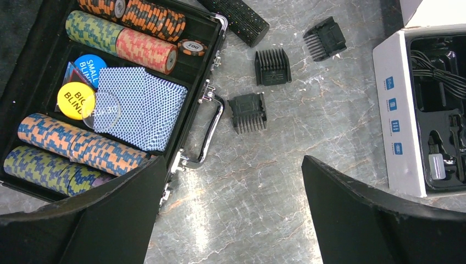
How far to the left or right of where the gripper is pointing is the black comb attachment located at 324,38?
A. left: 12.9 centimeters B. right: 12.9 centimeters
B
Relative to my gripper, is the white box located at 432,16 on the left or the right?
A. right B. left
A
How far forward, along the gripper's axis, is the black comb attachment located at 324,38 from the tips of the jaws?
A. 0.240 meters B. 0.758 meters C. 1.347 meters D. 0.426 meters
A
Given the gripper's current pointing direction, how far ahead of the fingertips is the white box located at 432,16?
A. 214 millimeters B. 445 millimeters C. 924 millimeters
A
